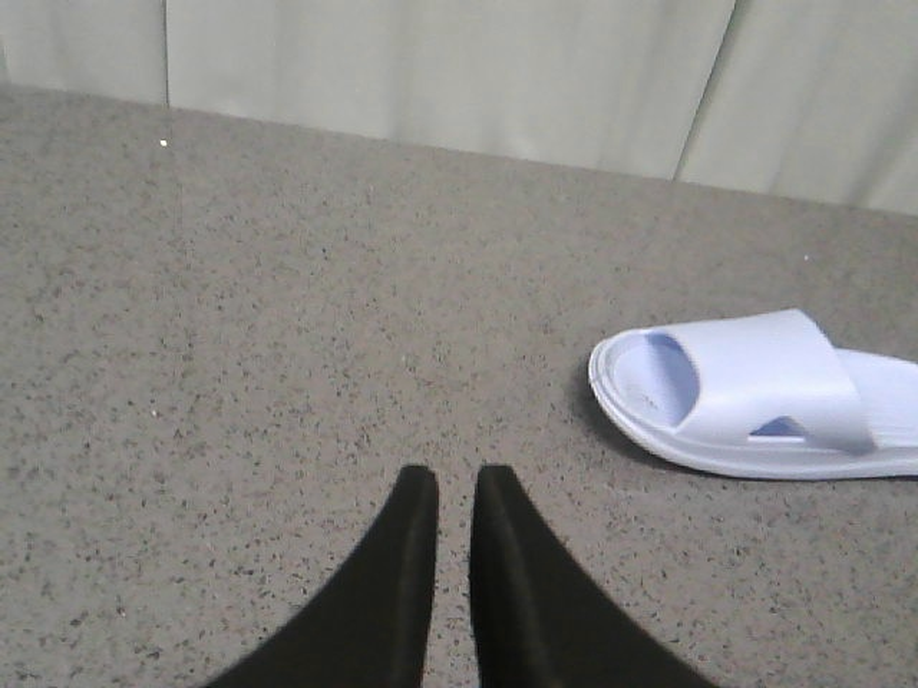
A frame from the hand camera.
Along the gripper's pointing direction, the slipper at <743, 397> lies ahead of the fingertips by 21.3cm.
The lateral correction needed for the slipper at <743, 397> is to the right.
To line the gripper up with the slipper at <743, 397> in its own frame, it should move 14.2cm to the right and 8.8cm down.
